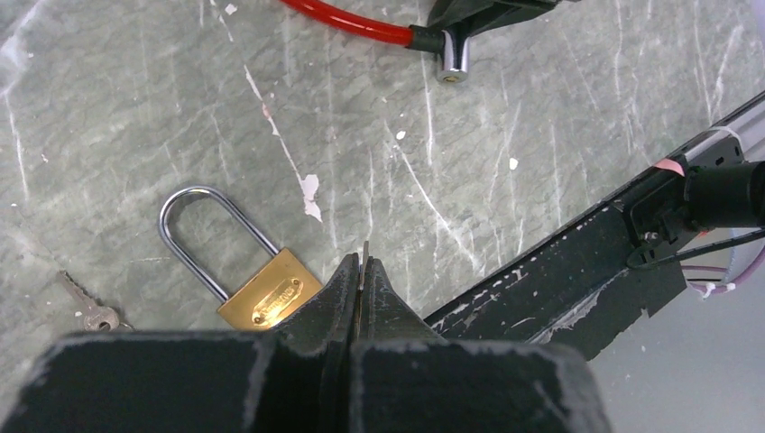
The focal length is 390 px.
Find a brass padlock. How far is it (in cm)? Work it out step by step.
Pixel: (282, 286)
Opposite edges: (203, 283), (258, 230)
Span in pixels = sqrt((258 - 203)^2 + (283 - 230)^2) = 76 px
Physical span ≈ 4.6 cm
Depth = focal length * physical span / span in pixels = 390 * 4.6 / 76 = 23.6 cm
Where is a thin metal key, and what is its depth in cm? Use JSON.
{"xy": [99, 316], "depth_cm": 22.2}
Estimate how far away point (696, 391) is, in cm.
41.1
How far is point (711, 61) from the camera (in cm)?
44.1
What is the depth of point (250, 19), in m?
0.259
